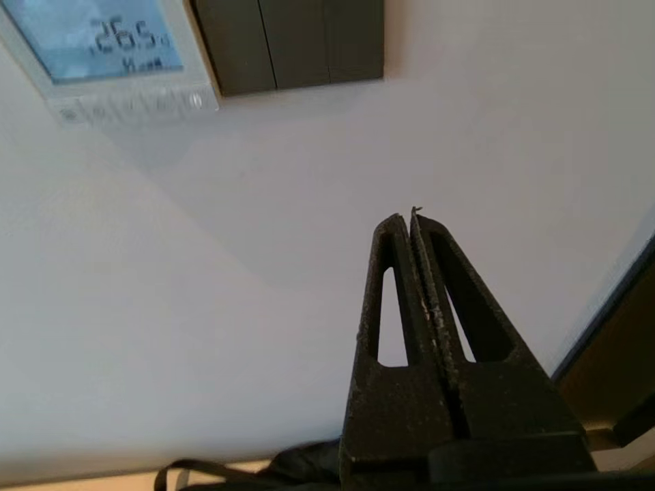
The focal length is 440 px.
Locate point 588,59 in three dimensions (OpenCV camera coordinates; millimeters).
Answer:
(146, -104, 239)

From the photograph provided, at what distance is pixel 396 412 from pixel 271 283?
0.318m

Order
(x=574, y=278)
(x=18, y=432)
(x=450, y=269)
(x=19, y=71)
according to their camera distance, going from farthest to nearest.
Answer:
1. (x=18, y=432)
2. (x=574, y=278)
3. (x=19, y=71)
4. (x=450, y=269)

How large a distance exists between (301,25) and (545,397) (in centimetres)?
19.8

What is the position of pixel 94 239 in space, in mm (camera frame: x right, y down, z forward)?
(-172, -5, 335)

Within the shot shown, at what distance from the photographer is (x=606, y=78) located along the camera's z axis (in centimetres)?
24.8

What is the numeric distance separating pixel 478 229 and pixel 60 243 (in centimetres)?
31.8

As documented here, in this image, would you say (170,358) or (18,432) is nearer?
(170,358)

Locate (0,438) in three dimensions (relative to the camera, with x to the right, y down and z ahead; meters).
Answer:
(-0.451, 0.267, 0.628)

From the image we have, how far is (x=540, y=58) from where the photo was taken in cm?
23.6

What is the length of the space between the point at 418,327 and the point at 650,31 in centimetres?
24.6

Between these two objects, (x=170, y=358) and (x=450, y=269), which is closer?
(x=450, y=269)

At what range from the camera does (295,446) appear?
28.74 inches

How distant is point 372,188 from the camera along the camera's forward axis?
0.304m

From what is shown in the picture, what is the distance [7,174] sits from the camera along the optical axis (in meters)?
0.286

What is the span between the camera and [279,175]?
29.3 centimetres

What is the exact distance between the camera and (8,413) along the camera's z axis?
0.565 metres

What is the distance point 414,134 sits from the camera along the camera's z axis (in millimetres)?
268

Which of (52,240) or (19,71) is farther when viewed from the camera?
(52,240)

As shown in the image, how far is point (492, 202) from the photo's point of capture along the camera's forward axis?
318 mm

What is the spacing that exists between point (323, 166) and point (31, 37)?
6.42 inches

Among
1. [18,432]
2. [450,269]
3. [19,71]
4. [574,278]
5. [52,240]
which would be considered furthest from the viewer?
[18,432]

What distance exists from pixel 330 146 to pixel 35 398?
0.502 m
